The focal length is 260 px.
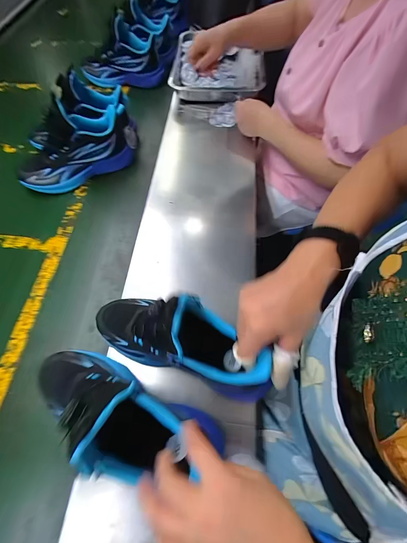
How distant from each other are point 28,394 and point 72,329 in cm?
11.1

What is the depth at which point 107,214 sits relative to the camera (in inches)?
22.87

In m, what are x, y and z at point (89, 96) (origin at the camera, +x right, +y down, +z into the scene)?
(-0.255, -0.391, 0.575)

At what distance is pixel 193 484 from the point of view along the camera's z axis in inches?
8.52

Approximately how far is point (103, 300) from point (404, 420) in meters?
0.446

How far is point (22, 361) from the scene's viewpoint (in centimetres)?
42.8

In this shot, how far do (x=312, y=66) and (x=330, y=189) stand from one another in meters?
0.239

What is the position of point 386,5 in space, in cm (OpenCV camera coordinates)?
(25.2, -36.7, 35.5)

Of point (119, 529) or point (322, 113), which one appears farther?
point (322, 113)

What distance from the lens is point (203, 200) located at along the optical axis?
58.3 cm

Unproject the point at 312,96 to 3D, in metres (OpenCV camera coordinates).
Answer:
(0.210, -0.338, 0.496)

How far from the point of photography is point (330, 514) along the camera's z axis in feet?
1.064

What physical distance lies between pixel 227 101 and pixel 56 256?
0.581m

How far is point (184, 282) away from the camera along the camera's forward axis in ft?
1.553

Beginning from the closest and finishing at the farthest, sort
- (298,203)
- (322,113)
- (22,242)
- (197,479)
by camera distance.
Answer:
(197,479) → (322,113) → (22,242) → (298,203)

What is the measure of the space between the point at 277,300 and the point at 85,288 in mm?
385

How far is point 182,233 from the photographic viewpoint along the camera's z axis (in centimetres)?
50.9

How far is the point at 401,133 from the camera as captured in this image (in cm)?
28.8

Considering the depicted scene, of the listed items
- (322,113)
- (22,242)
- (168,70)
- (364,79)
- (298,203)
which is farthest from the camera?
(168,70)

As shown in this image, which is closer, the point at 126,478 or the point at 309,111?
the point at 126,478

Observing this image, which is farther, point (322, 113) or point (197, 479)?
point (322, 113)

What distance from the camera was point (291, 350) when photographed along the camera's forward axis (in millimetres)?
266

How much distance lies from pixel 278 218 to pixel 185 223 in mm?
279
